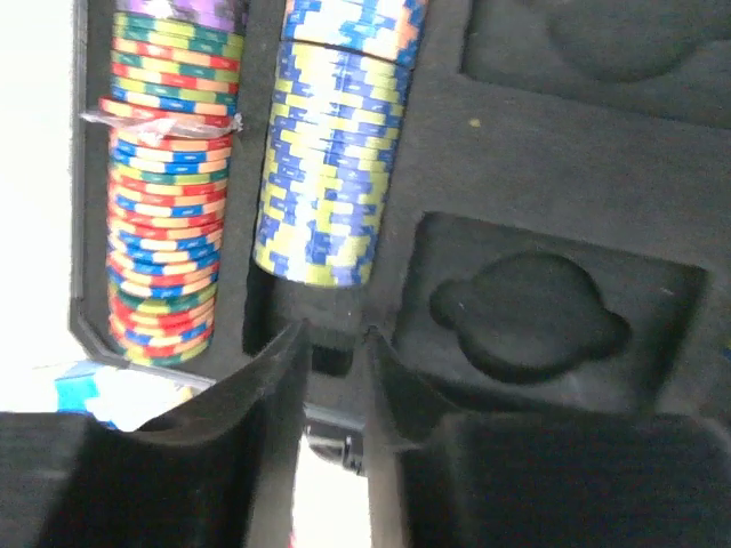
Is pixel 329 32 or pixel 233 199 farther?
pixel 233 199

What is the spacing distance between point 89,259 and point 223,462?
0.140 m

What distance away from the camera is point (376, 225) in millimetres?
154

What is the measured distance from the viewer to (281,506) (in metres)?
0.116

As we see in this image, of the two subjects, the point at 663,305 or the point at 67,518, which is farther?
the point at 663,305

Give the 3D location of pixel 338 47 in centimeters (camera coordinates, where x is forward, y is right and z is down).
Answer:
(12.9, -0.7, -6.0)

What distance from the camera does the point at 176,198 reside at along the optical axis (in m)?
0.151

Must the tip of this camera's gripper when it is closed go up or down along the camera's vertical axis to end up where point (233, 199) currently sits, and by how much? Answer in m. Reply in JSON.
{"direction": "up", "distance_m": 0.043}

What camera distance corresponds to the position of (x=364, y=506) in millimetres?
259

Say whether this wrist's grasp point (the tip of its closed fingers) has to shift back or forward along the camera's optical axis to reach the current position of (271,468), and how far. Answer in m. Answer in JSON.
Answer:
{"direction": "back", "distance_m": 0.051}

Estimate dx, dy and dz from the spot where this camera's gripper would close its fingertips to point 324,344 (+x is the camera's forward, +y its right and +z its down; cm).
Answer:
(3.8, -0.5, 0.9)

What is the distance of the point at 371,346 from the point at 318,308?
0.209ft

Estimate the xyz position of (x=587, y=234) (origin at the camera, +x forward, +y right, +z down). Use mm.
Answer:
(153, 68, -12)

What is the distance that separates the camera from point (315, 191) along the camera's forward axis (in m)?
0.142

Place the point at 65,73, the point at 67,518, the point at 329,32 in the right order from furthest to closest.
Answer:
the point at 65,73, the point at 329,32, the point at 67,518

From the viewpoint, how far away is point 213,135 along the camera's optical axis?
0.147m

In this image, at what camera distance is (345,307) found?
7.04 inches

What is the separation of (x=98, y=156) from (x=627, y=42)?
6.73 inches

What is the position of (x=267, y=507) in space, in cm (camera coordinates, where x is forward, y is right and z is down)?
(9.5, -1.9, 4.5)

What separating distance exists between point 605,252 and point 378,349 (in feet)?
0.298

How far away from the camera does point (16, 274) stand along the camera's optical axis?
241 mm

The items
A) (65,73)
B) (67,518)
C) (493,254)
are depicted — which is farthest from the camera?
(65,73)

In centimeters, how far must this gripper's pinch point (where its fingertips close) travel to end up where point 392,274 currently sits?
3.0

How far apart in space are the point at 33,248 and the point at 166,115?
146mm

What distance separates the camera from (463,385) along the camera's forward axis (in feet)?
0.609

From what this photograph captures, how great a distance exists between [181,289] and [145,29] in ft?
0.257

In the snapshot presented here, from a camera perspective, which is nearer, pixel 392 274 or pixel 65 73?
pixel 392 274
